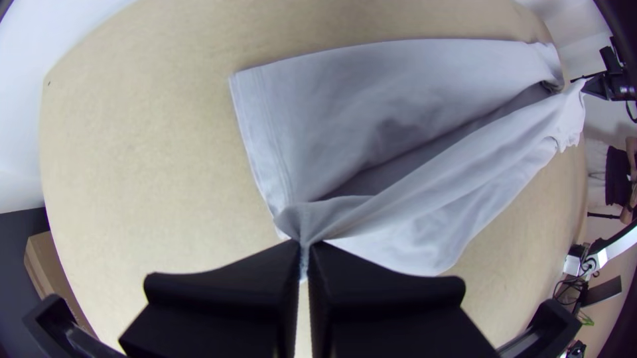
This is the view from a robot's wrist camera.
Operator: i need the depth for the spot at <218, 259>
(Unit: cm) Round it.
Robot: approximately 17 centimetres
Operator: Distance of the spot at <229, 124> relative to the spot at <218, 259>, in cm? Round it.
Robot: approximately 11 centimetres
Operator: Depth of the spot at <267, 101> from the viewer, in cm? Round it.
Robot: approximately 17 centimetres
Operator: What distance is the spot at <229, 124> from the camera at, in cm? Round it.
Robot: approximately 17 centimetres
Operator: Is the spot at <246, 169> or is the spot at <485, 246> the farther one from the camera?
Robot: the spot at <485, 246>
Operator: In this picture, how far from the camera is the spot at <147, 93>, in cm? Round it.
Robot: approximately 16 centimetres
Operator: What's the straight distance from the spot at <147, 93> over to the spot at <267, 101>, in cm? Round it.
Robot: approximately 11 centimetres
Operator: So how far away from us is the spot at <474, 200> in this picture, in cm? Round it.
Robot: approximately 18 centimetres
